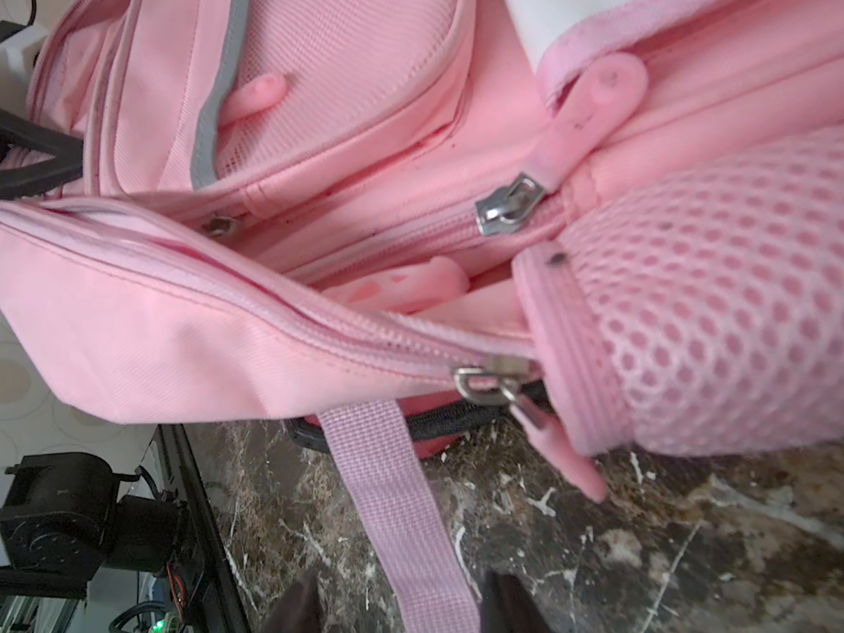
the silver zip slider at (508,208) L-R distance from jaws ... right 0.9 in
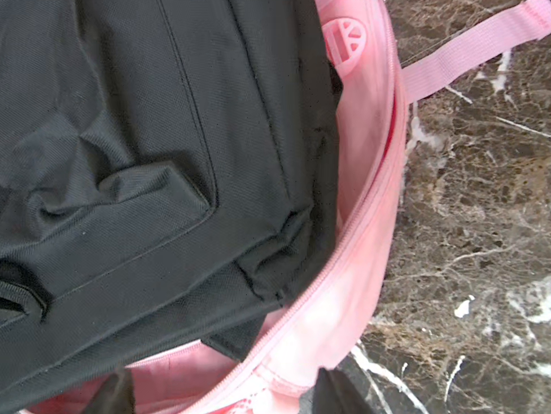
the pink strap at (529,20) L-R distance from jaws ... right 7.9 in
